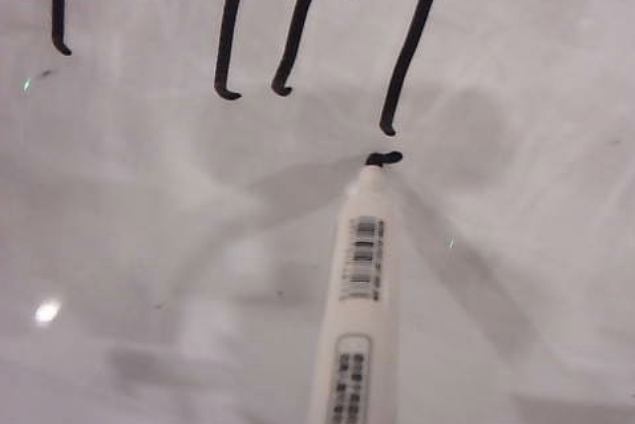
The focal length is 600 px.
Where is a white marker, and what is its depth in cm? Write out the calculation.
Location: (362, 293)
Edges: (318, 346), (396, 350)
Apparent size = √((396 − 318)² + (350 − 346)²) = 78 px
True size ≈ 1.5 cm
Depth = focal length × true size / apparent size = 600 × 1.5 / 78 = 11.5 cm
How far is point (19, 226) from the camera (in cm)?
19.4
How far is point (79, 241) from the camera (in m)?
0.194
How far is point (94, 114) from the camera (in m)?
0.167
